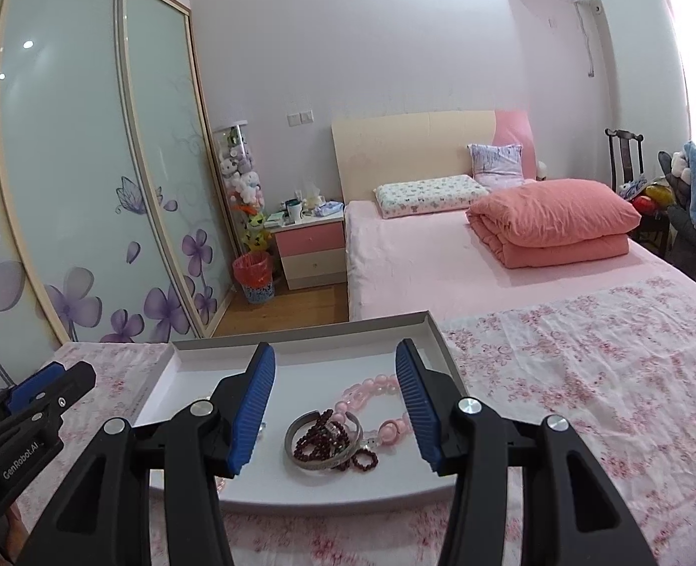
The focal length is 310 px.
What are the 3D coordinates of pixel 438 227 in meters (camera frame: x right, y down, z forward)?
(0.450, -0.270, 1.474)

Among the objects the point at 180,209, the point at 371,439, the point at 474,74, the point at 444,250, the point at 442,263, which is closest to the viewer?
the point at 371,439

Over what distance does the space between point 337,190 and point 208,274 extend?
3.453ft

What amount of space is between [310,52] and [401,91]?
687mm

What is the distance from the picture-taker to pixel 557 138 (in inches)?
74.32

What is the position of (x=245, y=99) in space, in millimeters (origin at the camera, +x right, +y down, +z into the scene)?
(-710, -1282, 1801)

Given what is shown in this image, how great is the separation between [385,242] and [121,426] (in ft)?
4.545

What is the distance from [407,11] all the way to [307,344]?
232.3 centimetres

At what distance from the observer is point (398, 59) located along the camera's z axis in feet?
5.542

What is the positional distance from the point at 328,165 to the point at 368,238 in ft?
2.796

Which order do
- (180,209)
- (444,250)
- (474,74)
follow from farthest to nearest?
(474,74) → (180,209) → (444,250)

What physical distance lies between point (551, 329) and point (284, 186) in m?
2.057

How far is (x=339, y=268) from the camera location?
6.516ft

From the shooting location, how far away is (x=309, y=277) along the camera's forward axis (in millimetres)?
2018

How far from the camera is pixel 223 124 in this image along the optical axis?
187.4 cm

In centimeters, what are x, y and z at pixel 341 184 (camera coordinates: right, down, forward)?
(-3.9, -65.7, 200.4)

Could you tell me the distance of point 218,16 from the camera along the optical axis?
146.3 cm

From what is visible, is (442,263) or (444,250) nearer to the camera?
(442,263)

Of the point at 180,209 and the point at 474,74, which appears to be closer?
the point at 180,209

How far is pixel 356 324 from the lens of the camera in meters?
0.345

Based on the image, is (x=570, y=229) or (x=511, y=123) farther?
(x=511, y=123)

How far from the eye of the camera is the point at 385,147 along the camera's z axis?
1.907m

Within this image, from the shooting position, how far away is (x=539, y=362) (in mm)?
274
